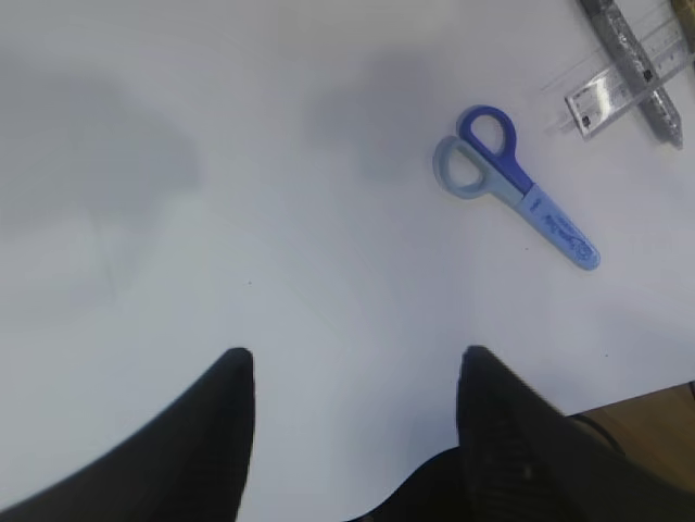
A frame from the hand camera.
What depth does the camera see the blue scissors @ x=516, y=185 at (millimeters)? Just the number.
278

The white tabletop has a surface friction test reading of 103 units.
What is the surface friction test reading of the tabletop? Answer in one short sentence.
The tabletop's surface friction test reading is 103 units.

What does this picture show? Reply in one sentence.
A pair of blue scissors lies on a white surface near a clear ruler and a dark pointed object, with two black gripper fingers in the foreground.

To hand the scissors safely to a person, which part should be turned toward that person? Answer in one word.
Handles

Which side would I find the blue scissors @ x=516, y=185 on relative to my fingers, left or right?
right

